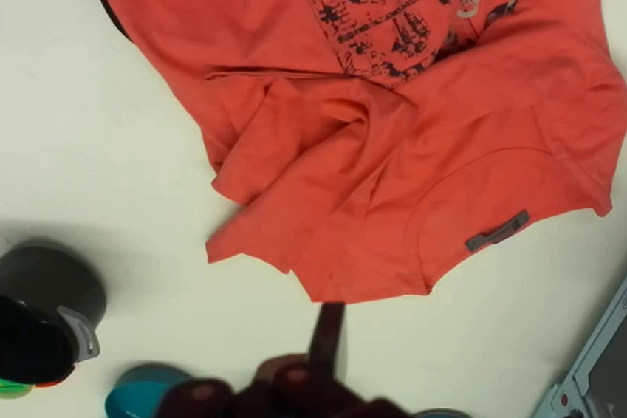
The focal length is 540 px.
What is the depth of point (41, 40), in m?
0.420
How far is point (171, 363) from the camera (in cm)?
62.8
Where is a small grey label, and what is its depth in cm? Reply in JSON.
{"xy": [481, 239], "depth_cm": 52.8}
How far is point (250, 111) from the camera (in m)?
0.437
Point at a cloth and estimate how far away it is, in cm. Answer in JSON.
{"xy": [406, 108], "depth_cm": 43.7}
